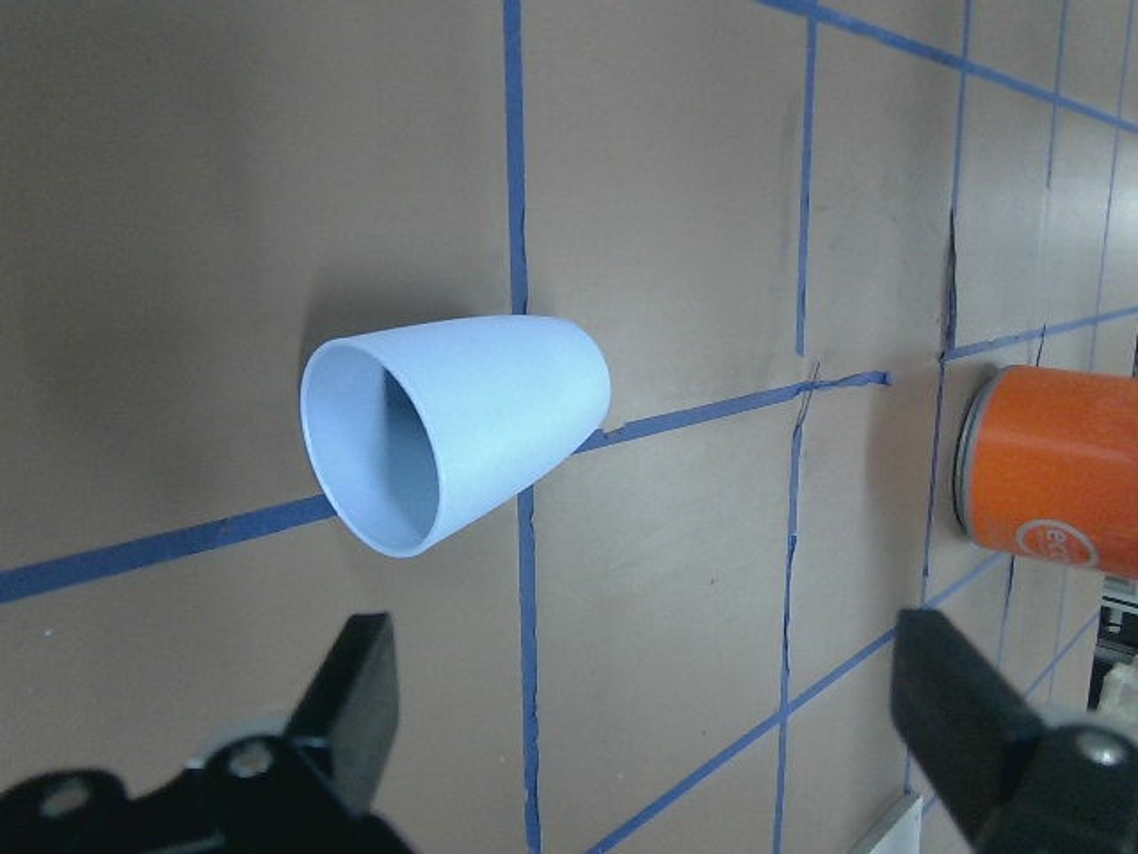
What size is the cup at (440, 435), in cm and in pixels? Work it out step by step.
Real size ≈ 12.2 cm
Endpoints: (309, 458), (607, 406)
Size in the image = √((607 − 309)² + (458 − 406)²) = 303 px
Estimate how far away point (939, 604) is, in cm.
77.0
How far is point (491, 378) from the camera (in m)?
0.287
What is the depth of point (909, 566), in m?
0.715
